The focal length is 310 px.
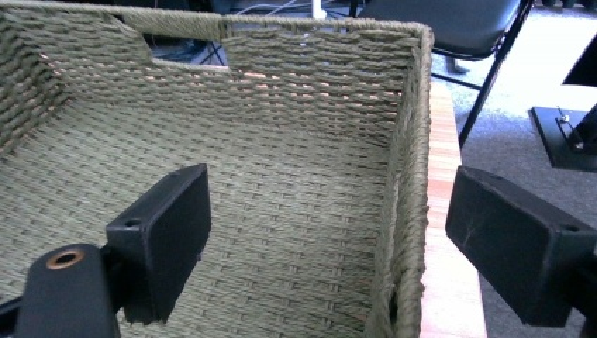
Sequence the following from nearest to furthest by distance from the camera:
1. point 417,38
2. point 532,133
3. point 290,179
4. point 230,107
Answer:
1. point 417,38
2. point 290,179
3. point 230,107
4. point 532,133

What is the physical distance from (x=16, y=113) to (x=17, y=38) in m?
0.07

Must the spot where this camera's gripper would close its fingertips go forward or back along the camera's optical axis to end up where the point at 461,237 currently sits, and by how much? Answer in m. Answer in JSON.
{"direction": "back", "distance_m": 0.021}

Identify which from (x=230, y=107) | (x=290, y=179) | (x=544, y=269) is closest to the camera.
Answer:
(x=544, y=269)

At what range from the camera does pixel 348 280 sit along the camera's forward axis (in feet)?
0.68

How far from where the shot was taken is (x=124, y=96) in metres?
0.33

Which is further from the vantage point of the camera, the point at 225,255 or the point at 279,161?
the point at 279,161

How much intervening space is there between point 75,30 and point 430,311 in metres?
0.37

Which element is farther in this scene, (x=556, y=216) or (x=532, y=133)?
(x=532, y=133)

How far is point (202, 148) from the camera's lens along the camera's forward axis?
0.30 meters

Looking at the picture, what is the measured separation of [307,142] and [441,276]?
0.511 ft

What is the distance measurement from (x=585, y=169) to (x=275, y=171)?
1.20 metres

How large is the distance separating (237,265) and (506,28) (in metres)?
0.87

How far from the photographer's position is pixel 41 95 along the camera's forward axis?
32.8 centimetres

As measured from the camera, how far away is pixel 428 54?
6.82 inches

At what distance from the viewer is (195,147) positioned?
0.30 metres

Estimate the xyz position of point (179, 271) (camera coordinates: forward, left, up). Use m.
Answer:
(0.079, 0.031, -0.026)

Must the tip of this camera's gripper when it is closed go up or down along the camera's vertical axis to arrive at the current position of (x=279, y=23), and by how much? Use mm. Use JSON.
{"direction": "up", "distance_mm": 109}

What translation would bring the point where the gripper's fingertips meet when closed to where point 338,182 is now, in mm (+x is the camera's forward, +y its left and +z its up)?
(148, -26, -5)

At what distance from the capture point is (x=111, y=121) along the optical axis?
334 millimetres

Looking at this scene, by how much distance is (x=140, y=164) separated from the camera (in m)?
0.29

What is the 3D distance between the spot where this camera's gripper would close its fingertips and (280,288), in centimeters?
12.3

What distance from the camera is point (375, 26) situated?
7.83 inches

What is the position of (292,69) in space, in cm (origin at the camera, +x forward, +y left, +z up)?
(24.2, 0.5, 7.8)

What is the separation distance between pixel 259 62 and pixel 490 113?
1261mm

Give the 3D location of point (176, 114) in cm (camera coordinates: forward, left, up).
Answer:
(33.2, 13.2, 5.9)

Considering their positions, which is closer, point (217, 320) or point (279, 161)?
point (217, 320)
